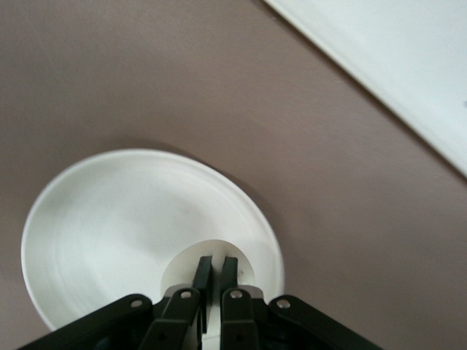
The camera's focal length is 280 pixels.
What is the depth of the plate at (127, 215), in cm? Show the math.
Physical size ~ 18.1 cm
Edge pixels: (21, 248), (264, 216)
Size in pixels = sqrt((264 - 21)**2 + (248 - 216)**2) = 245 px
Distance from the camera = focal length * physical size / size in pixels = 280 * 18.1 / 245 = 20.7 cm
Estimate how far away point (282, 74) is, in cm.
19.6
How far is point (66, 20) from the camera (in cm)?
19.0
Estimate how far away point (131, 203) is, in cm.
21.9
